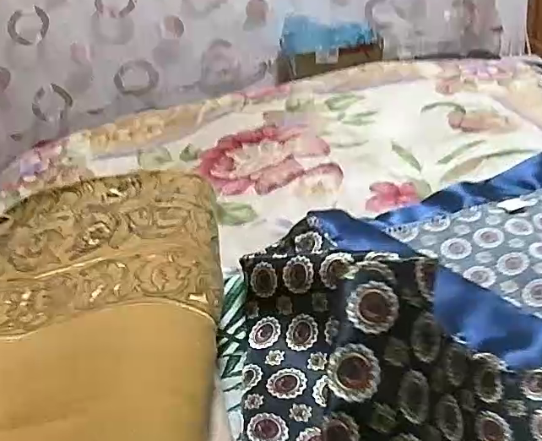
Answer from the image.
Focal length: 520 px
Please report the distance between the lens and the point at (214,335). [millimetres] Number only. 177
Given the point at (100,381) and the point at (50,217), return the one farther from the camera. point at (50,217)
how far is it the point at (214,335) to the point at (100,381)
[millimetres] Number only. 43
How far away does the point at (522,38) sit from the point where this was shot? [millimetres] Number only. 1946
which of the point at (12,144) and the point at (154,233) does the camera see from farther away point at (12,144)
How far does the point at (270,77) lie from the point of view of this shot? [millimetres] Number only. 1943
